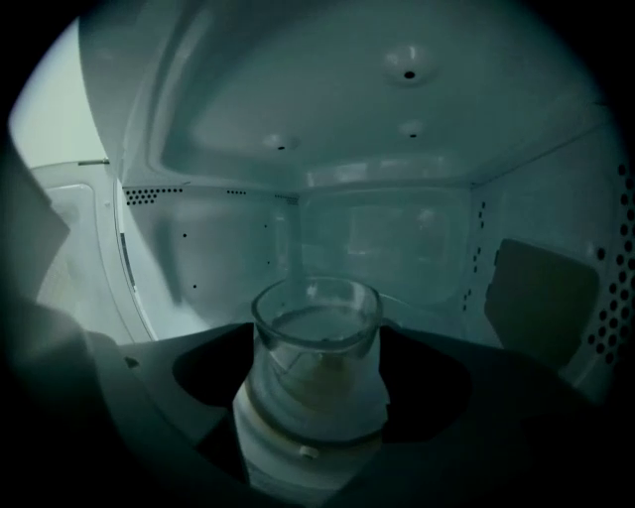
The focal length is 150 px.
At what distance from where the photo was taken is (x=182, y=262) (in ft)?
0.426

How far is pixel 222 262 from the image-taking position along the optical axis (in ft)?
0.581

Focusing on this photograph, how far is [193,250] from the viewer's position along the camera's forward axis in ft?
0.468

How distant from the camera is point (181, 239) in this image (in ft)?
0.416

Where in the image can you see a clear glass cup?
(315, 333)

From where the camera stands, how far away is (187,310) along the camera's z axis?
135 millimetres

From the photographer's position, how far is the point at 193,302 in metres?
0.144

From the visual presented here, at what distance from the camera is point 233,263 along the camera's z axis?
19.2 centimetres

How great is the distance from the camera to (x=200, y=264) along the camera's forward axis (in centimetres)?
15.1
